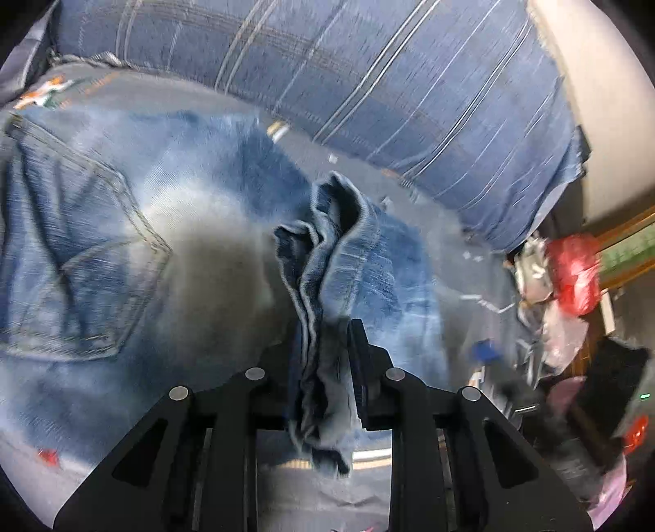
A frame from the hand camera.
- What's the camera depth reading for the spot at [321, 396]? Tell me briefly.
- It's about 104 millimeters away.
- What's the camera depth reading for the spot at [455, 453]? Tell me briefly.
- It's about 55 millimeters away.
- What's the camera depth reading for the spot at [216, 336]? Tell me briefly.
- It's about 134 millimeters away.
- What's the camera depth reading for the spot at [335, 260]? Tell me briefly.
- It's about 123 millimeters away.
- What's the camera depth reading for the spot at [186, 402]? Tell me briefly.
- It's about 63 millimeters away.
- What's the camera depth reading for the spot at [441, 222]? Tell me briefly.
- It's about 371 millimeters away.
